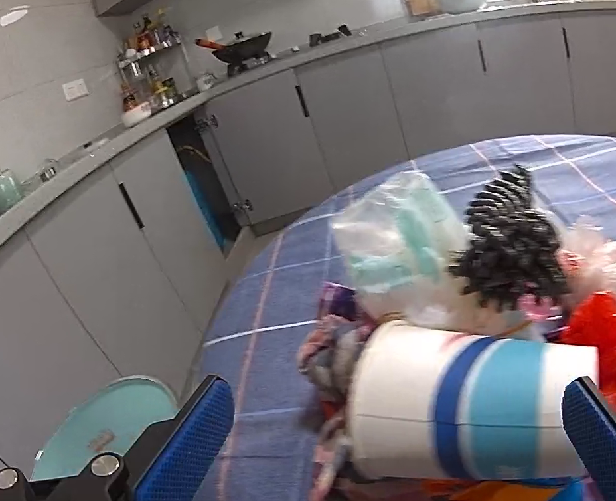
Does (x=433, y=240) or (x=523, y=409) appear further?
(x=433, y=240)

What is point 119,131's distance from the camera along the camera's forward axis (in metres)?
1.784

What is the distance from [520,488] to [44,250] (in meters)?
0.960

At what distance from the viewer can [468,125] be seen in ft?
5.633

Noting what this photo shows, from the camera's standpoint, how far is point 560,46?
1444 mm

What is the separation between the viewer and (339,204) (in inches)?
20.06

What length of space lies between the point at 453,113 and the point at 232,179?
1.080m

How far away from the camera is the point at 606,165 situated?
379 millimetres

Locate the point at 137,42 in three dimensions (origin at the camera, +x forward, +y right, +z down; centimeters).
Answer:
(199.4, -103.7, -116.3)

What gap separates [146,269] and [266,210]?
94.9cm

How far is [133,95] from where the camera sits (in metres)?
2.036

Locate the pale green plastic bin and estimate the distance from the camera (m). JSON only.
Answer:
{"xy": [111, 428], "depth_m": 0.401}

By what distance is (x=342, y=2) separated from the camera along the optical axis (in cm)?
197.9

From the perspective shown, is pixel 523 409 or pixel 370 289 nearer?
pixel 523 409

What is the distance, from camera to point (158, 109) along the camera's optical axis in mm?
2016

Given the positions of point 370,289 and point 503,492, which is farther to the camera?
point 370,289

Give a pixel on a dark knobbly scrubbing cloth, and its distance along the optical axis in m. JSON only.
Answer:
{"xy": [509, 254], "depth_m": 0.148}

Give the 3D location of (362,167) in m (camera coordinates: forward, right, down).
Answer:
(1.883, 0.245, -0.390)

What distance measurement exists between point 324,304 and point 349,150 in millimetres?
1664
